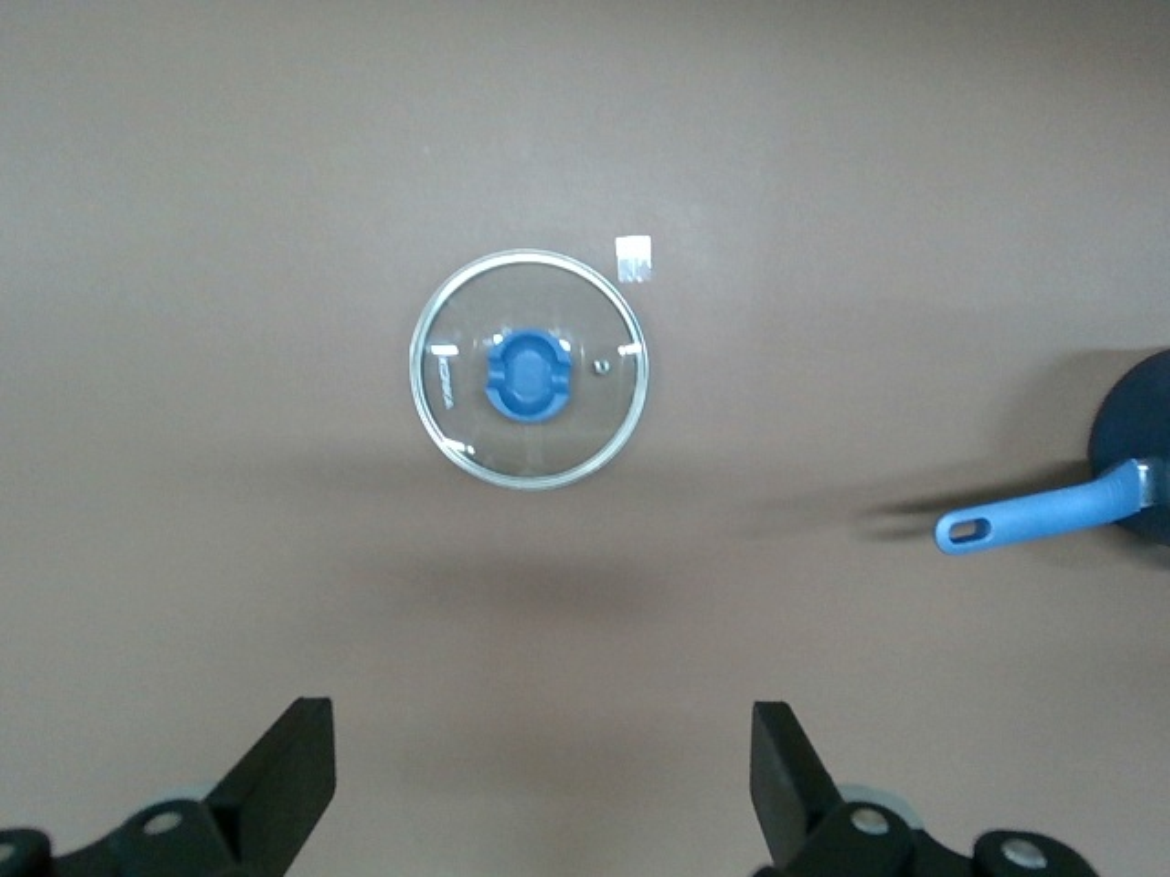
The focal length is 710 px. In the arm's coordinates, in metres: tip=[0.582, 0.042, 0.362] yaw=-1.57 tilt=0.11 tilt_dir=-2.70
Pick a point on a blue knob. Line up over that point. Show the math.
Blue knob: pixel (531, 366)
Spot straight below the gripper: (554, 441)
Error right in the image ≈ -0.015 m
Error up in the image ≈ 0.057 m
Image right, in the arm's axes = (cos(yaw), sin(yaw)) = (cos(-1.57), sin(-1.57)) = (0.001, -1.000)
Image up, in the arm's axes = (-sin(yaw), cos(yaw)) = (1.000, 0.001)
Move = error right * image right + error up * image up = -0.015 * (0.001, -1.000) + 0.057 * (1.000, 0.001) = (0.057, 0.015) m
New position = tip + move = (0.582, 0.042) + (0.057, 0.015) = (0.639, 0.057) m
Length of the move = sqrt(0.057^2 + 0.015^2) = 0.059 m
Lined up already (within 0.02 m)? 0.059 >= 0.02, so no
